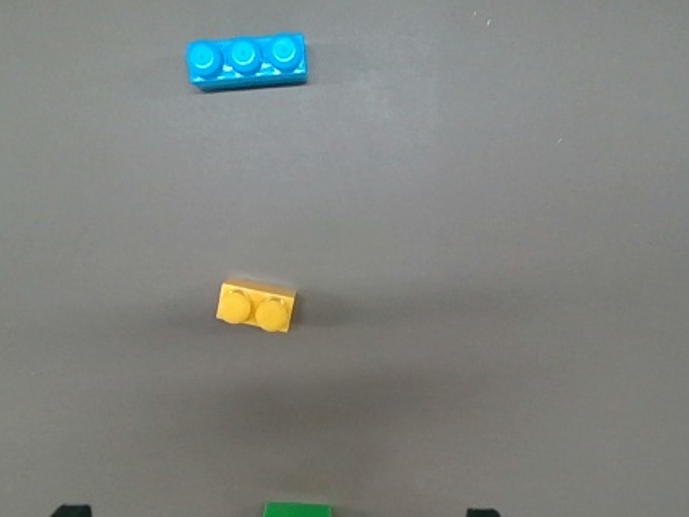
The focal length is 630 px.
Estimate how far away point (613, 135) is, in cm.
55.0
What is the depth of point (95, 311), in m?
0.574
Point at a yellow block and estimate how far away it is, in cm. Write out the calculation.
Pixel: (254, 304)
Endpoints: (220, 298), (292, 312)
Size in pixels = sqrt((292 - 220)^2 + (312 - 298)^2) = 73 px
True size: about 6.1 cm
Distance = focal length * true size / size in pixels = 630 * 6.1 / 73 = 52.6 cm
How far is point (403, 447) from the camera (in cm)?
59.4
